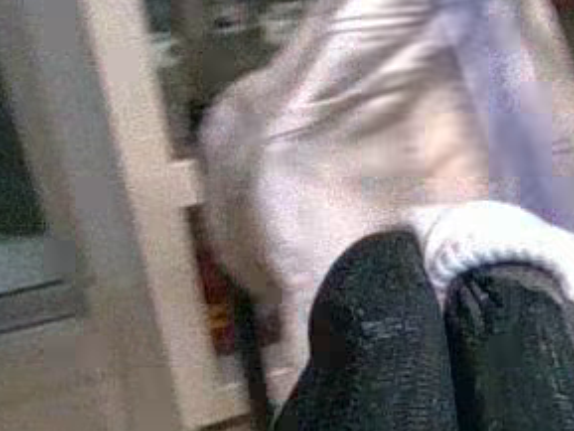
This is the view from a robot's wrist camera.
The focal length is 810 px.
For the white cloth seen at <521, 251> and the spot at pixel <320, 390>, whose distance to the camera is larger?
The white cloth seen at <521, 251>.
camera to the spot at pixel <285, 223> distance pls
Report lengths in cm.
37 cm.
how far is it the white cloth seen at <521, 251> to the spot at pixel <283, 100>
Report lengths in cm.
30 cm.
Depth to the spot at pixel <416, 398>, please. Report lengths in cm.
7 cm.
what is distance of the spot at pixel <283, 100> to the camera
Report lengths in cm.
39 cm.
